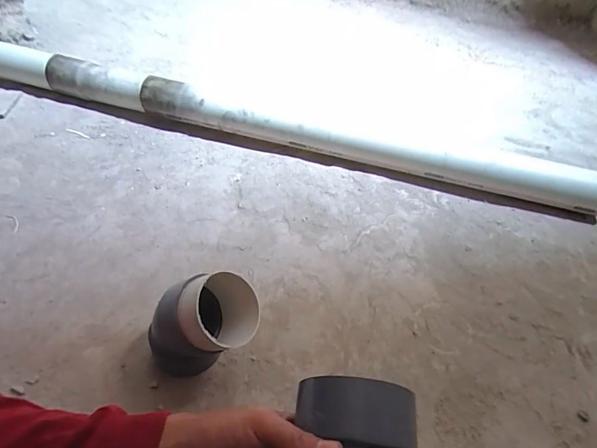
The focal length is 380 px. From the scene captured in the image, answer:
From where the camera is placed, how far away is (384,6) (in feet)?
6.89

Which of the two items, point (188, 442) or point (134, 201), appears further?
point (134, 201)

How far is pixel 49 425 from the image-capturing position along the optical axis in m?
0.26

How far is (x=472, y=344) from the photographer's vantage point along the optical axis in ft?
1.92

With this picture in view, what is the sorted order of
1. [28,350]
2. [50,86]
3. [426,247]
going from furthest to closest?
1. [50,86]
2. [426,247]
3. [28,350]

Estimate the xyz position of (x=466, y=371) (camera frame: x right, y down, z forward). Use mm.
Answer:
(245, 215, 555)

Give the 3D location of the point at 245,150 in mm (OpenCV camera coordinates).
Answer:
(-128, -177, 928)

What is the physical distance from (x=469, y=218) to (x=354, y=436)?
0.66 meters

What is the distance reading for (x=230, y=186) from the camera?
32.30 inches

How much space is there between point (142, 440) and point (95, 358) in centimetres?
30.5

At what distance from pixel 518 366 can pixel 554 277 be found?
238mm

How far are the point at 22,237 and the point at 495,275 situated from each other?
33.42 inches

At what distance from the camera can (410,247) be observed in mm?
726

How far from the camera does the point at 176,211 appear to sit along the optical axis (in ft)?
2.49

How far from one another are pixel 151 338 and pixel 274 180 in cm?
44.0

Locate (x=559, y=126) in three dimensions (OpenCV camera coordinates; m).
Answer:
(0.799, -0.296, 1.201)

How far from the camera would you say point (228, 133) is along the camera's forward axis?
3.056 ft

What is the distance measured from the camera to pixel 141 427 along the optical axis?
273 mm

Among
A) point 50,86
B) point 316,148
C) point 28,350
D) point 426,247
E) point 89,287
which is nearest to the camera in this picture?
point 28,350

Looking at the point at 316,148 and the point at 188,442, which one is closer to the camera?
the point at 188,442

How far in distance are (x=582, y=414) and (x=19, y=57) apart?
4.641 ft

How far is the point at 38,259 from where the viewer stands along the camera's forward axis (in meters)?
0.64

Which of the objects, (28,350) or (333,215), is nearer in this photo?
(28,350)
